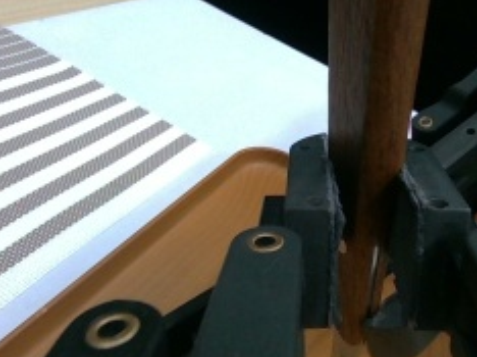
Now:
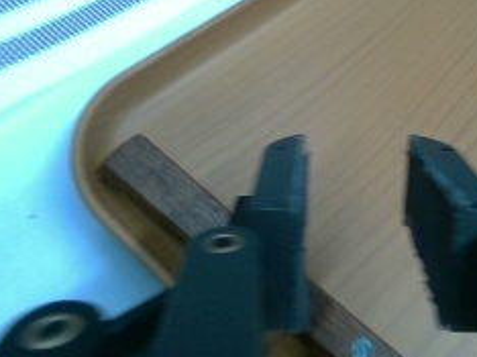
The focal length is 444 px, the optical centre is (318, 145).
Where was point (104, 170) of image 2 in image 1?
out of view
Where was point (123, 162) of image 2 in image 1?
out of view
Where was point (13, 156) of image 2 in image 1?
out of view
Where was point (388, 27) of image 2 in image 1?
out of view
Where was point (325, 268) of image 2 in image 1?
out of view
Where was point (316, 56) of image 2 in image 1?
out of view
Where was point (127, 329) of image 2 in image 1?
on the gripper
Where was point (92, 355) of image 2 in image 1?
on the gripper
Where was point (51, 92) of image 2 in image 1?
out of view
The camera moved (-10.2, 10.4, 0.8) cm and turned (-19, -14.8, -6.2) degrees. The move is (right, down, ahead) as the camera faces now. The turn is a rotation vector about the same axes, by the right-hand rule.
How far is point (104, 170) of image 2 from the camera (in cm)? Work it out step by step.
In image 1: out of view, so can't triangulate
Depth: about 12.9 cm
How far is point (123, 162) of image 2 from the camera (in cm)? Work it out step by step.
In image 1: out of view, so can't triangulate
Depth: about 12.9 cm
